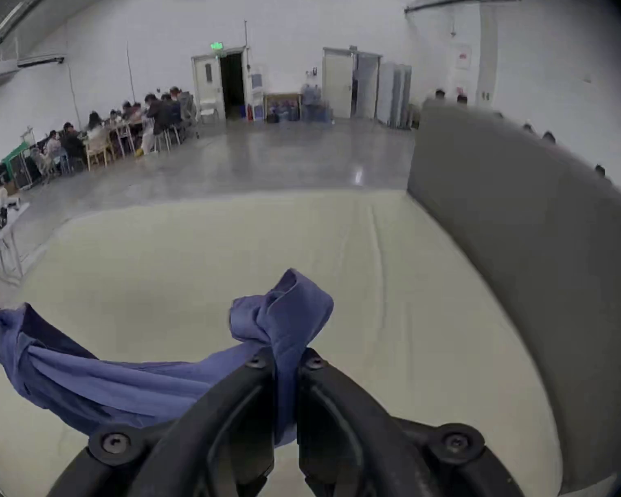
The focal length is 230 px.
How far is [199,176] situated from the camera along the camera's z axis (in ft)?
8.065

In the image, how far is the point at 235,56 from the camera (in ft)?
14.769

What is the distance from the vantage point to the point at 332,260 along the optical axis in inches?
27.53

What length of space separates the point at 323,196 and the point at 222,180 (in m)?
1.765

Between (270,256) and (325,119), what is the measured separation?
18.420 feet

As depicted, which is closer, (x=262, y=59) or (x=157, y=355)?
(x=157, y=355)

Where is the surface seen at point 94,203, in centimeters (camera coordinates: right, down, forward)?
(-265.7, -57.3, 198.3)

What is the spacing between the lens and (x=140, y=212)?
2.969 ft

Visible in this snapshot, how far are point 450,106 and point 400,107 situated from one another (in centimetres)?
552.8

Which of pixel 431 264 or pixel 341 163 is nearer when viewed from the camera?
pixel 431 264

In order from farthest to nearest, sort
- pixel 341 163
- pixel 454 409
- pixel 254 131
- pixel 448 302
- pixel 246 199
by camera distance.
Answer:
pixel 254 131 > pixel 341 163 > pixel 246 199 > pixel 448 302 > pixel 454 409

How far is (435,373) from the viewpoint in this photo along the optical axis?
0.425m

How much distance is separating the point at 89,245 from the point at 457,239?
1525 mm

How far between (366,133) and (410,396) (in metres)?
5.091

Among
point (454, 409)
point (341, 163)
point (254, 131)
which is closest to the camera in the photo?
point (454, 409)

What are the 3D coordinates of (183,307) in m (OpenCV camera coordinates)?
(-0.331, 0.157, 0.531)

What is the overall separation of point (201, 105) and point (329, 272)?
654.2 centimetres

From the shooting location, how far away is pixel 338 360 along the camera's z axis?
456 mm

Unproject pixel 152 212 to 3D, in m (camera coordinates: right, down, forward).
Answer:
(-0.734, -0.172, 0.904)

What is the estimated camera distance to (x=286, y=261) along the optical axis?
68.8 cm

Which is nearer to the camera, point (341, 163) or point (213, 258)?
point (213, 258)

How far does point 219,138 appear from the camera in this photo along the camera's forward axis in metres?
4.019

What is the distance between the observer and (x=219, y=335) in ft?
1.588
